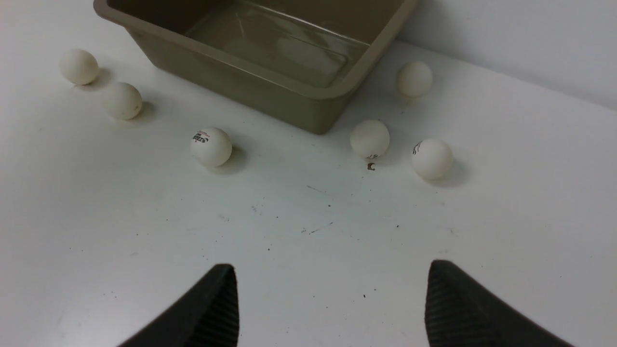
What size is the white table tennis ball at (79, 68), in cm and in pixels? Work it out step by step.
Real size ≈ 3.9 cm
Opposite edges: (79, 49), (79, 84)
Size in pixels = 84 − 49 = 35 px
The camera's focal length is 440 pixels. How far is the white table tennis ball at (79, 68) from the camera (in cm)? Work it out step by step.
Depth = focal length × real size / size in pixels = 440 × 3.9 / 35 = 49.0 cm
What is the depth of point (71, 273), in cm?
38.1
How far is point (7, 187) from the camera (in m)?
0.433
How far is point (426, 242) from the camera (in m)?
0.401
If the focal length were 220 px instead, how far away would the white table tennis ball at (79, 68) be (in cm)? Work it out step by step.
Depth = focal length × real size / size in pixels = 220 × 3.9 / 35 = 24.5 cm
